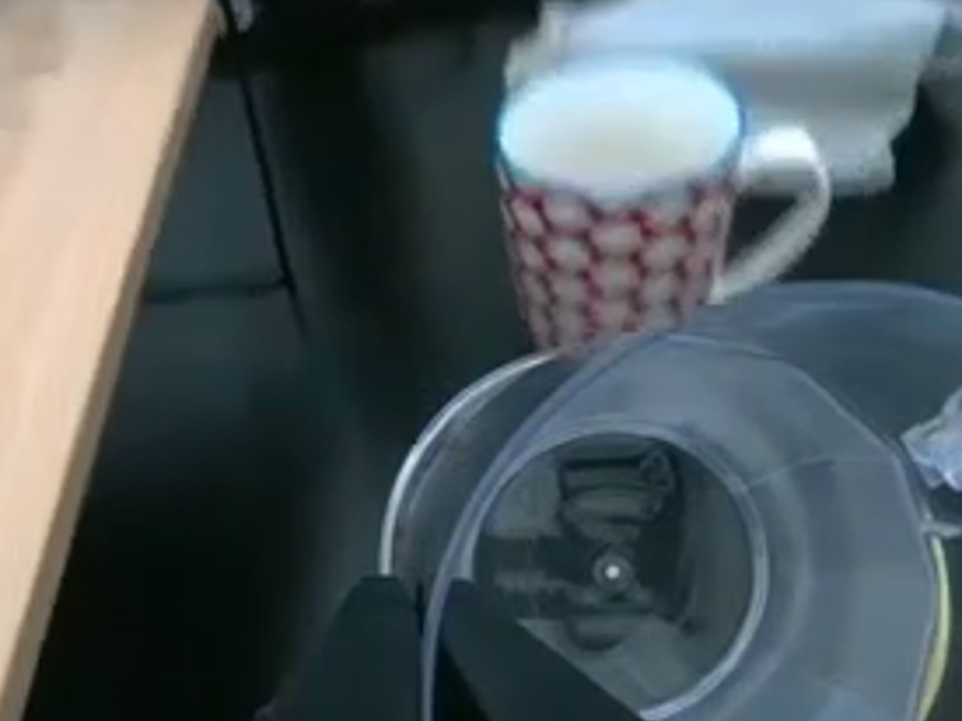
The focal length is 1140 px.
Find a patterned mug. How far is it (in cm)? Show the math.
Pixel: (634, 152)
Edge pixels: (504, 215), (816, 153)
Apparent size = √((816 - 504)² + (215 - 153)²) = 318 px
Real size ≈ 10.8 cm
Distance = focal length · real size / apparent size = 1140 · 10.8 / 318 = 38.7 cm
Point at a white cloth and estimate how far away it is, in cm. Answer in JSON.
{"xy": [820, 33], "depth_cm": 50.7}
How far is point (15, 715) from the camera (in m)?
0.246
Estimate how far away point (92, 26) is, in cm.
43.0
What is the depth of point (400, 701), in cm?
7.8
